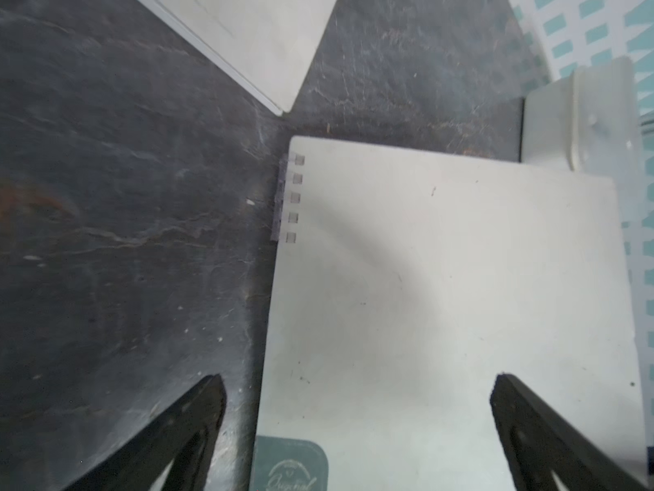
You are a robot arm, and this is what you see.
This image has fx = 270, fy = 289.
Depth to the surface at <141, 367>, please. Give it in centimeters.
The depth is 11.6 cm.
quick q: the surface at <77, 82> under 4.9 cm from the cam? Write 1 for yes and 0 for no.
0
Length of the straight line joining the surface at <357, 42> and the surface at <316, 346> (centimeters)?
About 19.2 cm, straight-line.
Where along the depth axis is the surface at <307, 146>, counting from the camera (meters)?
The camera is 0.142 m from the surface at <307, 146>.
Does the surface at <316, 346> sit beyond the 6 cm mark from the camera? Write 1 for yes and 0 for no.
1
